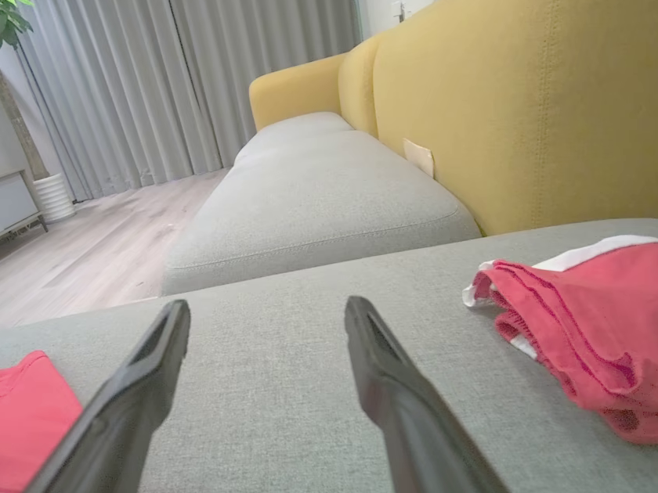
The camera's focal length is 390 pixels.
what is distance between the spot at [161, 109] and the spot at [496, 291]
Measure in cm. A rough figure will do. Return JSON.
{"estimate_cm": 391}

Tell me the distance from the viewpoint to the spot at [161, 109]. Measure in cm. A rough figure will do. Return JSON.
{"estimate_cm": 355}

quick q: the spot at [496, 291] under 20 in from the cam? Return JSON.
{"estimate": true}

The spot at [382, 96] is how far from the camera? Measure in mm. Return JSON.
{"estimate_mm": 1428}

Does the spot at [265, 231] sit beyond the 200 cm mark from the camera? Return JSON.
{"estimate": false}

